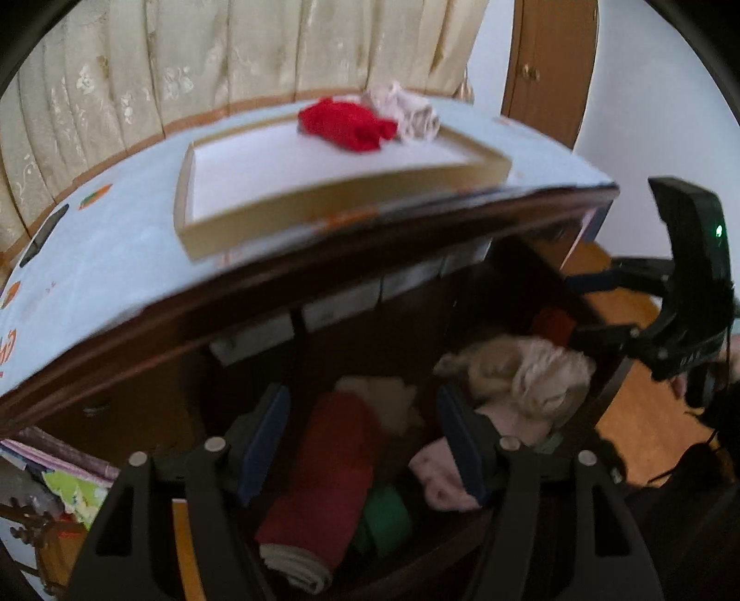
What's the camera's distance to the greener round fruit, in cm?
not found
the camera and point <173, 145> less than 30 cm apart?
no
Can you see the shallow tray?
yes
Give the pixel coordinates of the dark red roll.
<323, 476>
